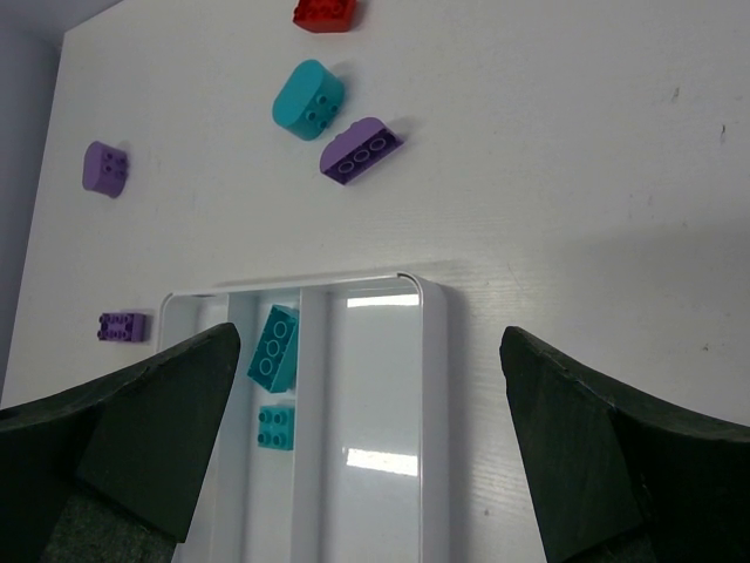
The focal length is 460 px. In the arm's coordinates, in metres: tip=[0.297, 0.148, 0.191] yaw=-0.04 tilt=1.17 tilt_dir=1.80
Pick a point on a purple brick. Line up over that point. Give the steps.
Purple brick: at (368, 141)
Going straight down, the gripper lands at: (522, 358)
Error right in the picture ≈ -0.100 m
Error up in the picture ≈ 0.166 m
Picture right, in the arm's axes = (cos(yaw), sin(yaw)) = (cos(-0.04), sin(-0.04)) = (0.999, -0.040)
Picture up, in the arm's axes = (-sin(yaw), cos(yaw)) = (0.040, 0.999)
Move = error right × picture right + error up × picture up = -0.100 × (0.999, -0.040) + 0.166 × (0.040, 0.999) = (-0.093, 0.170) m
New position = tip + move = (0.297, 0.148) + (-0.093, 0.170) = (0.204, 0.318) m
Distance to move = √((-0.093)² + 0.170²) = 0.194 m
Lined up already (within 0.02 m)? 0.194 ≥ 0.02, so no
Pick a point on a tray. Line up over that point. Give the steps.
Tray: at (358, 493)
Going straight down, the gripper lands at: (522, 358)
Error right in the picture ≈ -0.125 m
Error up in the picture ≈ -0.095 m
Picture right, in the arm's axes = (cos(yaw), sin(yaw)) = (cos(-0.04), sin(-0.04)) = (0.999, -0.040)
Picture up, in the arm's axes = (-sin(yaw), cos(yaw)) = (0.040, 0.999)
Move = error right × picture right + error up × picture up = -0.125 × (0.999, -0.040) + (-0.095) × (0.040, 0.999) = (-0.129, -0.090) m
New position = tip + move = (0.297, 0.148) + (-0.129, -0.090) = (0.168, 0.058) m
Distance to move = √((-0.129)² + (-0.090)²) = 0.157 m
Lined up already (within 0.02 m)? 0.157 ≥ 0.02, so no
